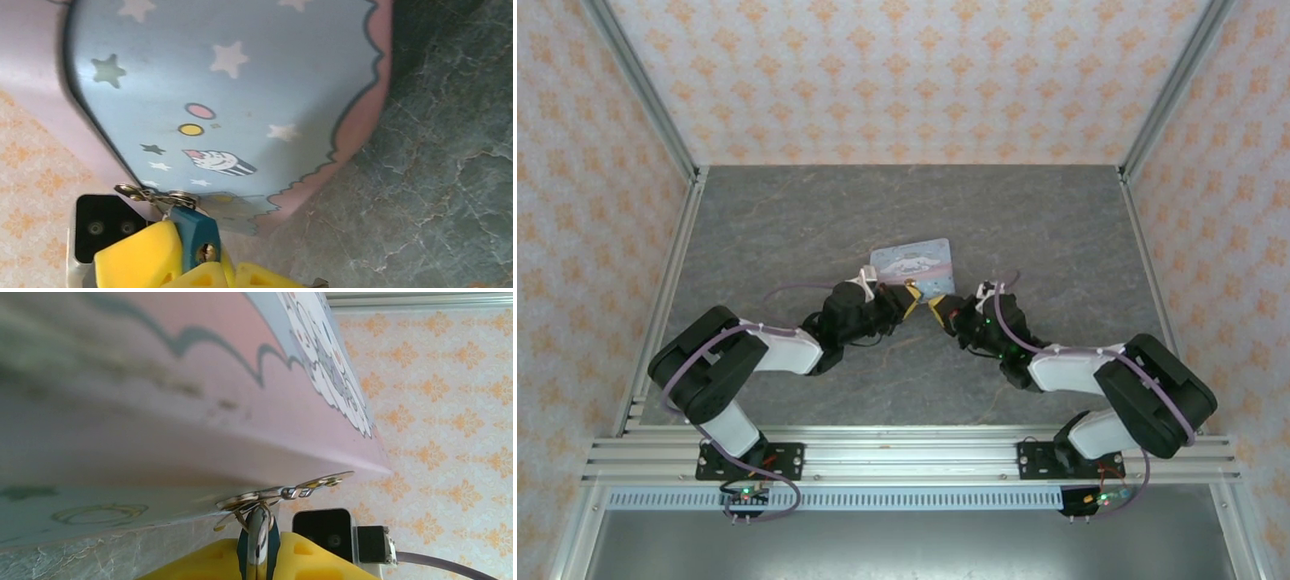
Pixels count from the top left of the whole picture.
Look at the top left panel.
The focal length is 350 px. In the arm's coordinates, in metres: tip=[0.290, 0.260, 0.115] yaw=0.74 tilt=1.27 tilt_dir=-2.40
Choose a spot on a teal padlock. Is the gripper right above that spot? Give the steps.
Teal padlock: at (198, 233)
Spot straight below the gripper: (507, 212)
Error right in the image ≈ -0.024 m
Error up in the image ≈ -0.001 m
Image right, in the arm's axes = (cos(yaw), sin(yaw)) = (cos(0.74), sin(0.74)) = (0.738, 0.674)
Image up, in the arm's axes = (-sin(yaw), cos(yaw)) = (-0.674, 0.738)
Move = error right × image right + error up × image up = -0.024 × (0.738, 0.674) + (-0.001) × (-0.674, 0.738) = (-0.017, -0.017) m
Goal = tip + move = (0.290, 0.260) + (-0.017, -0.017) = (0.273, 0.243) m
Distance to move = √((-0.017)² + (-0.017)²) = 0.024 m
Lined up (within 0.02 m)? 0.024 ≥ 0.02, so no
